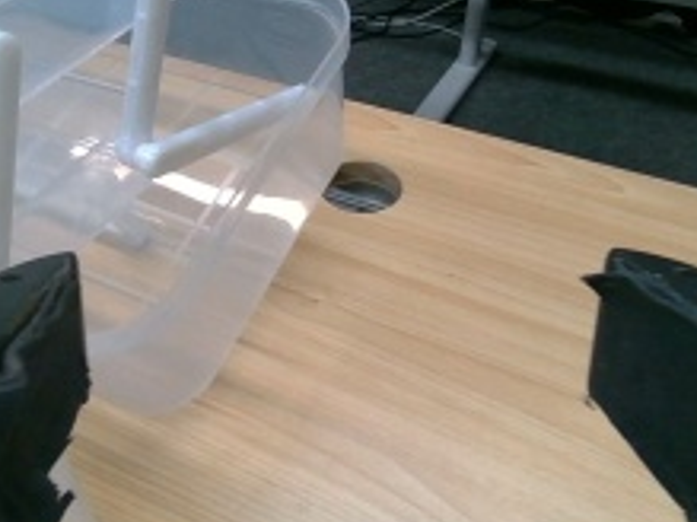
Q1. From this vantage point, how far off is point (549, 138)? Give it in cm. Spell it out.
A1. one hundred sixty-one centimetres

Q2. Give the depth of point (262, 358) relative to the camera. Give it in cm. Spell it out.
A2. thirty-three centimetres

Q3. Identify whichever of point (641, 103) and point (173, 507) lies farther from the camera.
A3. point (641, 103)

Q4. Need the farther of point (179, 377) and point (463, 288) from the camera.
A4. point (463, 288)

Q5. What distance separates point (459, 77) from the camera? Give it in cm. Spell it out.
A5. one hundred seventy-two centimetres

